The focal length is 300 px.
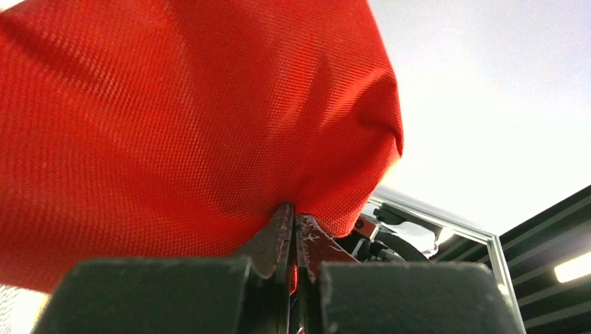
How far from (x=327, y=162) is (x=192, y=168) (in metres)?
0.062

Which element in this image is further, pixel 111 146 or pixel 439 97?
pixel 439 97

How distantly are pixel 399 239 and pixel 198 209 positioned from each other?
0.974ft

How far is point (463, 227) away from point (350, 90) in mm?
1107

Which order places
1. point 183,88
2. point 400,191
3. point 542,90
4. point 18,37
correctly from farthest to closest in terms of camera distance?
point 400,191 > point 542,90 > point 183,88 > point 18,37

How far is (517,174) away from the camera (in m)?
0.855

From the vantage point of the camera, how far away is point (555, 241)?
7.382ft

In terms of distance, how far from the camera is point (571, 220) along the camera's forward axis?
2.229m

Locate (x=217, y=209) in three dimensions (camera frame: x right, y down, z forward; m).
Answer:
(-0.035, 0.017, 0.134)

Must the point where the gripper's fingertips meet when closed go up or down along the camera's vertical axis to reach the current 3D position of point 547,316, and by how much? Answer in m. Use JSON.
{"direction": "down", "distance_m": 1.013}

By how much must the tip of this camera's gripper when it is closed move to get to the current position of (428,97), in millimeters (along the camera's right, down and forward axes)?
(334, -201, 600)

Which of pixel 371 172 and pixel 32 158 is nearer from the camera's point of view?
pixel 32 158

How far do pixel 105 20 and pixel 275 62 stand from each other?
0.065 metres

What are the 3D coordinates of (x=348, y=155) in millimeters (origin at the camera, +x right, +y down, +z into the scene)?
(25, -7, 146)

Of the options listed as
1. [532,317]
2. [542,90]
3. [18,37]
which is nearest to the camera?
[18,37]

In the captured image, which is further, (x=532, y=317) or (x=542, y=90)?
(x=532, y=317)

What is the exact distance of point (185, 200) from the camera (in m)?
0.127

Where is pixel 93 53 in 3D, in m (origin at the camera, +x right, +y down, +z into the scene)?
(-0.072, -0.041, 0.104)

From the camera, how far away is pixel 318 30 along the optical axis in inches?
5.15

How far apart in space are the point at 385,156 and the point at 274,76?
0.064 metres

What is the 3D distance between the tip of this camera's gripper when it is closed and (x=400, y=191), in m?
0.932

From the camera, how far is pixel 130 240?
11.4 centimetres

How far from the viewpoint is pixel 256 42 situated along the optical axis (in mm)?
129

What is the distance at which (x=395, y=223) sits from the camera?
540 millimetres

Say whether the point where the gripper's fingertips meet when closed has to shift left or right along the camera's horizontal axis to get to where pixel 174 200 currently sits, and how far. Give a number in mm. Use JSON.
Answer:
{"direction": "left", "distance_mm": 49}

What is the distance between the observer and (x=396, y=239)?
0.356 m

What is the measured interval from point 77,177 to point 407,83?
753mm
